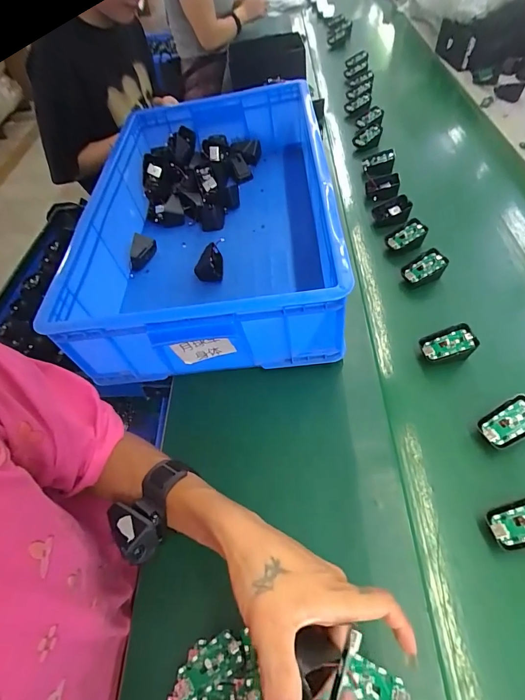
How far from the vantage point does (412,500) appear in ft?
1.44

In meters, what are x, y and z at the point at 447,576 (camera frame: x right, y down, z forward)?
(0.189, 0.232, 0.391)

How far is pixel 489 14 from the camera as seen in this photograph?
47.60 inches

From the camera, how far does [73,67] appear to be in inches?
39.00

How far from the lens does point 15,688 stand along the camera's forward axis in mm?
235

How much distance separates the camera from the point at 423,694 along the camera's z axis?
331 mm

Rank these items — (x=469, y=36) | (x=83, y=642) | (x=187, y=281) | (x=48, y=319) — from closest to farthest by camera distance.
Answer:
(x=83, y=642) < (x=48, y=319) < (x=187, y=281) < (x=469, y=36)

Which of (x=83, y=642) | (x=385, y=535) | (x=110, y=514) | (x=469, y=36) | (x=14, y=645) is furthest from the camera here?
(x=469, y=36)

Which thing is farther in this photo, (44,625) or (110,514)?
(110,514)

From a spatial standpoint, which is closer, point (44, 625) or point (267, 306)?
point (44, 625)

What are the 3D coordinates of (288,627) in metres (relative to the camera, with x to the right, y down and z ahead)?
(0.017, 0.182, 0.250)

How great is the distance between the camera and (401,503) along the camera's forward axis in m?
0.43

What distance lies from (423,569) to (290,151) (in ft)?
2.73

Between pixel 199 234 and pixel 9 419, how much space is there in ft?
1.90

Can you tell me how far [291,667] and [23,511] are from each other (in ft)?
0.65

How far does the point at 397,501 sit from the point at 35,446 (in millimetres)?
371

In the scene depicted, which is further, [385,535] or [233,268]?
[233,268]

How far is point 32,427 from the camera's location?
29.2 cm

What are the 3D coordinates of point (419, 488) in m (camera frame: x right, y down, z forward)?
(0.183, 0.161, 0.445)

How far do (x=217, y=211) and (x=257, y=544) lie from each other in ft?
2.14

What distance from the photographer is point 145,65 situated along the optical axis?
104.3cm

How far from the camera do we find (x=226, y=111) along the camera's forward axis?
86.6cm

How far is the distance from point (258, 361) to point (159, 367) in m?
0.14
